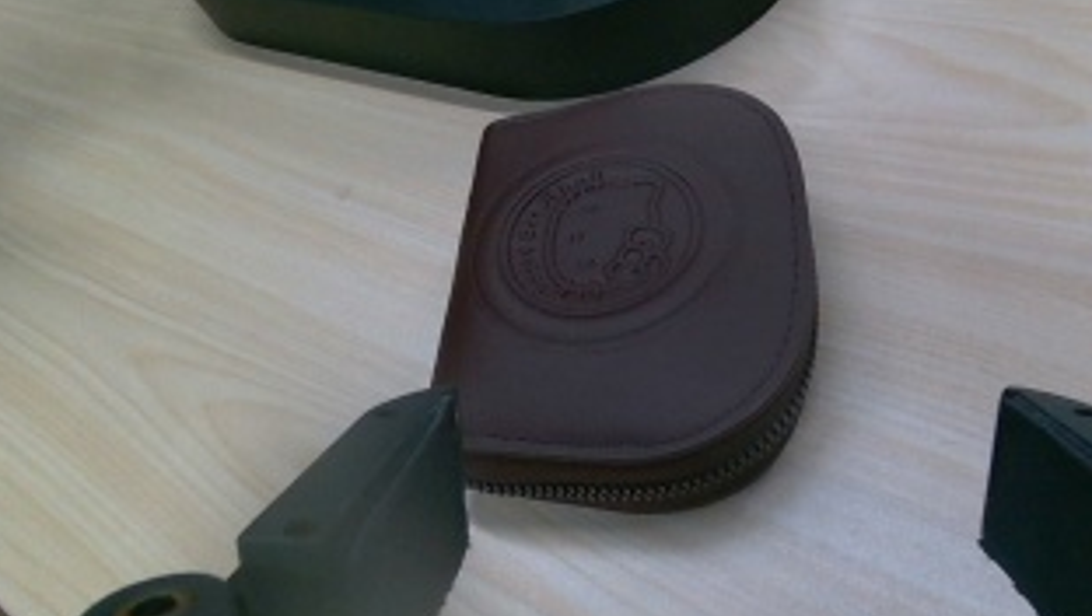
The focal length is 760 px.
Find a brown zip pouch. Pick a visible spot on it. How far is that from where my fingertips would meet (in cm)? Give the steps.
Where the fingertips would meet: at (720, 428), depth ≈ 11.2 cm
Brown zip pouch: at (628, 341), depth ≈ 16.0 cm
Ahead = object depth − fingertip depth = 16.0 − 11.2 = 4.8 cm
Right of the fingertips ≈ -1.6 cm
Down from the fingertips ≈ -1.6 cm
Straight-line distance = √(ahead² + right² + down²) = √(4.8² + (-1.6)² + (-1.6)²) = 5.3 cm
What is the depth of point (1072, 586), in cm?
8.4
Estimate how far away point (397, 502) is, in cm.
7.8
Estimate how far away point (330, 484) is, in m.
0.076
